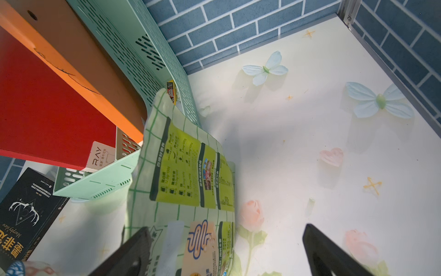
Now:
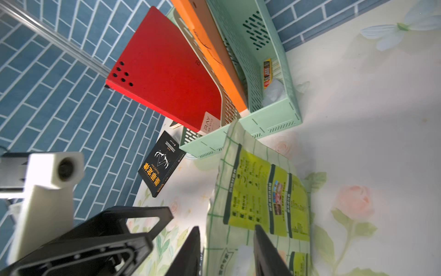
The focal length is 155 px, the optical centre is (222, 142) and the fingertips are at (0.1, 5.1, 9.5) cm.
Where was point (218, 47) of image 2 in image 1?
[91, 70]
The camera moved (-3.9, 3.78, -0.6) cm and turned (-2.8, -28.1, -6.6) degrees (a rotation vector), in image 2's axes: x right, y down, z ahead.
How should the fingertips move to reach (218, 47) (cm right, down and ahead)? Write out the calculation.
Match in image 1: (91, 70)
Lens distortion: small
Without the rotation = (91, 70) rotated by (2.8, 28.1, 6.6) degrees = (194, 69)
Shift in x = 194 - 218 = -24 px
Pixels from centre = 194 - 222 = -28 px
Depth = (focal length * move right - pixels from centre * move ahead) / shift = (155 * (-3.9) - (-28) * (-0.6)) / (-24) = (-604.5 - 16.8) / (-24) = -621.3 / (-24) = 25.9 cm
Right of the camera ~ -0.8 cm
Down from the camera ~ -14.9 cm
From the fingertips = (right, down, depth) - fingertips = (-0.8, -14.9, 25.9) - (0.1, 5.1, 9.5) = (-0.9, -20.0, 16.4) cm
If I closed now, would that point be between the fingertips? no
